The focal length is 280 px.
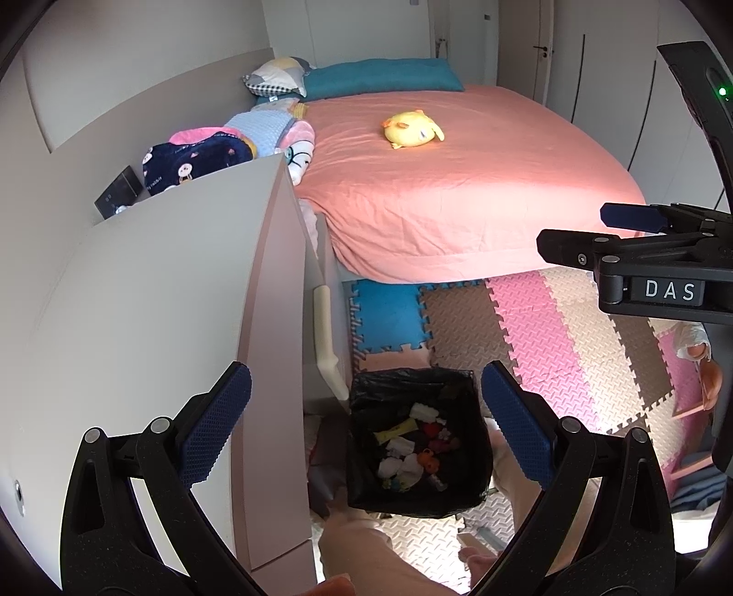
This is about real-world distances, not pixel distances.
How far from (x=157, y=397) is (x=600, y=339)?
133.6 centimetres

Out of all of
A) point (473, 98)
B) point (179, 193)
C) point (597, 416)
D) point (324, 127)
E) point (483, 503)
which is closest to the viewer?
point (179, 193)

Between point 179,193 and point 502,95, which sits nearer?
point 179,193

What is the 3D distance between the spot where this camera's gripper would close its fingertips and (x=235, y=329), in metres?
0.122

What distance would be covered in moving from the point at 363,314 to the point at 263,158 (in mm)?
780

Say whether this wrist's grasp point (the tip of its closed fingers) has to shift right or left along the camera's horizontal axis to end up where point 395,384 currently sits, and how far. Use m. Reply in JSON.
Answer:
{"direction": "right", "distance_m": 0.071}

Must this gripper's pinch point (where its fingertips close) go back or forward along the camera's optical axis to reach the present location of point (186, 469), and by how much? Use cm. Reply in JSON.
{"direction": "back", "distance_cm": 7.6}

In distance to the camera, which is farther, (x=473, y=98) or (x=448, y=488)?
(x=473, y=98)

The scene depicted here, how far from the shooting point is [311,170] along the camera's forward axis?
0.873m

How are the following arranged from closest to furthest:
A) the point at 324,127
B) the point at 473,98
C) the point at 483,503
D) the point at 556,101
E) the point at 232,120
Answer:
the point at 483,503, the point at 232,120, the point at 324,127, the point at 473,98, the point at 556,101

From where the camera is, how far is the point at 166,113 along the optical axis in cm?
63.0

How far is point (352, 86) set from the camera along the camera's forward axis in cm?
148.8

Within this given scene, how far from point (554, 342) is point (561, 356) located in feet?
0.214

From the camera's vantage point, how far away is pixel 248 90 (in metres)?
1.367

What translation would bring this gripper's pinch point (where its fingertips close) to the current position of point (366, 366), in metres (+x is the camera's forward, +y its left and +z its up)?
(0.827, 0.009, -0.225)

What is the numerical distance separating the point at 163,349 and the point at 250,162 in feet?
1.027

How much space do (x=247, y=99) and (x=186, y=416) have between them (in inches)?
75.98

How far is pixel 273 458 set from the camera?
19.9cm

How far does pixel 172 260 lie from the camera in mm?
260

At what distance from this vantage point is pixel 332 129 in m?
1.120

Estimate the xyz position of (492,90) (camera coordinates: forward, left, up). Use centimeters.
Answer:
(158.8, -93.6, 151.8)

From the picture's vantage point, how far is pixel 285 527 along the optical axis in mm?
175

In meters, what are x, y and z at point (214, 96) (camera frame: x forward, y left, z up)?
(0.957, 0.737, 0.928)

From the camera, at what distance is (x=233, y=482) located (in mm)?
131

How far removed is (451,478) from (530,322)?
25.69 inches

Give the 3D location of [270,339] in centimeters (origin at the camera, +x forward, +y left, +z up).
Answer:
(25.6, 9.4, -4.6)

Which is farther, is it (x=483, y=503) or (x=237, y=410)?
(x=483, y=503)
